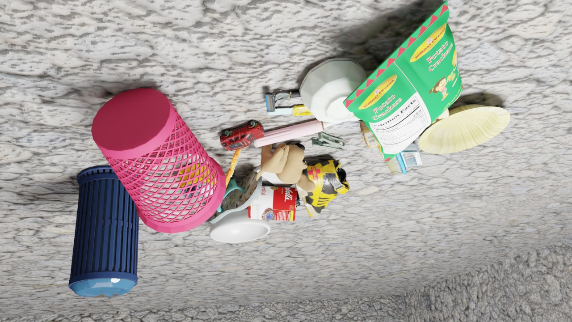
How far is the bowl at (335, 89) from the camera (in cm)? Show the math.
Edges: (303, 78), (365, 78)
Physical size parallel to the image plane ≈ 10.3 cm
Size in pixels = 365 - 303 = 62 px
Focal length ≈ 410 px
Distance = focal length × physical size / size in pixels = 410 × 10.3 / 62 = 68.1 cm
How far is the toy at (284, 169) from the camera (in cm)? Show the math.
Edges: (256, 177), (307, 177)
Physical size parallel to the image plane ≈ 10.9 cm
Size in pixels = 307 - 256 = 51 px
Distance = focal length × physical size / size in pixels = 410 × 10.9 / 51 = 87.6 cm
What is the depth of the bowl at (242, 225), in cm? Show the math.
Edges: (210, 236), (268, 221)
Physical size parallel to the image plane ≈ 17.6 cm
Size in pixels = √((268 - 210)² + (236 - 221)²) = 60 px
Distance = focal length × physical size / size in pixels = 410 × 17.6 / 60 = 120.3 cm
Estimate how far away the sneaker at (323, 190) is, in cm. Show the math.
Edges: (299, 197), (341, 165)
Physical size parallel to the image plane ≈ 13.1 cm
Size in pixels = √((341 - 299)² + (197 - 165)²) = 53 px
Distance = focal length × physical size / size in pixels = 410 × 13.1 / 53 = 101.3 cm
